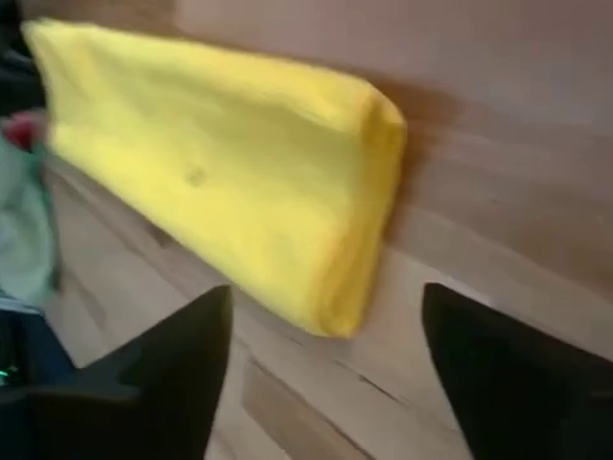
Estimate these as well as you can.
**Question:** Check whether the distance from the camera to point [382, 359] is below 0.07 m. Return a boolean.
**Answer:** false

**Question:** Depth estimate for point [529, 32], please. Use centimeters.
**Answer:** It's 11 cm away.

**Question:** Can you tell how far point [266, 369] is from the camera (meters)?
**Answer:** That's 0.21 m.

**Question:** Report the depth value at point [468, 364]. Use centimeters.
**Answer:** 8 cm from the camera.

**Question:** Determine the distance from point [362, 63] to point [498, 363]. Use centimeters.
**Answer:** ~11 cm

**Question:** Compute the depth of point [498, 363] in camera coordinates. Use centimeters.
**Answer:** The camera is 7 cm from point [498, 363].

